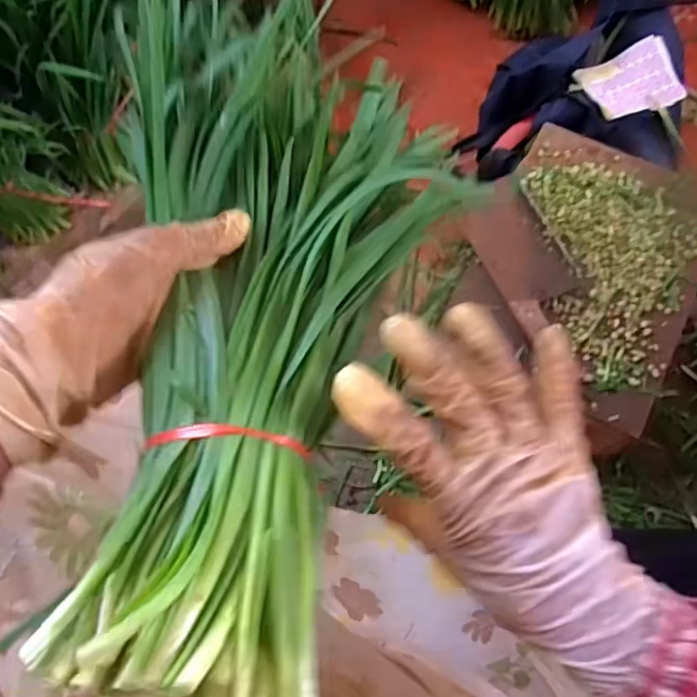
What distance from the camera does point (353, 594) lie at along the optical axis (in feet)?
1.96

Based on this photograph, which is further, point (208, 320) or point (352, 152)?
point (352, 152)

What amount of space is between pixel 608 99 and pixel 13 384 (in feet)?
2.72

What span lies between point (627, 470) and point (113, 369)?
0.70 meters

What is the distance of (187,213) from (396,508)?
0.639 ft

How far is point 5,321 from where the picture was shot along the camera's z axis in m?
0.24

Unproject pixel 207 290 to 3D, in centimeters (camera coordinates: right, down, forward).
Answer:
(-6.7, -2.6, 28.2)

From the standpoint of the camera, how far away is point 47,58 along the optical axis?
765 mm

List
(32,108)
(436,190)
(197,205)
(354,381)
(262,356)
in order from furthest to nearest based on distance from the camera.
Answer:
(32,108)
(436,190)
(197,205)
(262,356)
(354,381)

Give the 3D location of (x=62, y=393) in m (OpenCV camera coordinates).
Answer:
(-0.123, 0.020, 0.256)

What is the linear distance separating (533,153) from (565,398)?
624mm

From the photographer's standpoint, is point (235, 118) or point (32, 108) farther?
point (32, 108)

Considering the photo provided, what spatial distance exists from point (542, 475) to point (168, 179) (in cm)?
23.6

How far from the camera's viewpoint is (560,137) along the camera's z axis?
2.690 feet

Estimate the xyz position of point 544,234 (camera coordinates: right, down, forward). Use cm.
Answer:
(24.7, -14.2, 75.1)

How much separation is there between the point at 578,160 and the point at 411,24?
1.520 feet

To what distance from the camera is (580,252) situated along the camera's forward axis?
0.75 metres

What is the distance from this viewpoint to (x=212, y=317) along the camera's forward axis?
0.887 ft

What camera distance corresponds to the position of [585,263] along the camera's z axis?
743mm

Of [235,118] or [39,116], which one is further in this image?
[39,116]

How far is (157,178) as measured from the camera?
30.8 cm

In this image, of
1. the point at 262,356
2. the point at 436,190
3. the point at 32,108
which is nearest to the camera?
the point at 262,356

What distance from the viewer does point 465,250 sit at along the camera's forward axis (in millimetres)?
757
